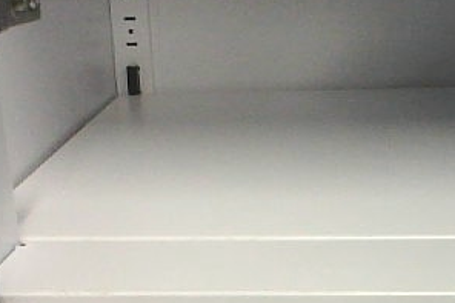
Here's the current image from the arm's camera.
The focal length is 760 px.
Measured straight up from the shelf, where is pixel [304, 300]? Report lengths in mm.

Approximately 0 millimeters

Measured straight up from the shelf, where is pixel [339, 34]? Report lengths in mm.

Approximately 41 millimeters

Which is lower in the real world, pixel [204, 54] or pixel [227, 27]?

Pixel [204, 54]

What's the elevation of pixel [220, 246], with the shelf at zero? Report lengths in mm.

Approximately 0 millimeters

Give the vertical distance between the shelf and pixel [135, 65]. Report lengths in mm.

Approximately 22 millimeters

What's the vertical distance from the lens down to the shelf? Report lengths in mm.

Approximately 112 millimeters

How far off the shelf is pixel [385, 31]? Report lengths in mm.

Approximately 42 millimeters

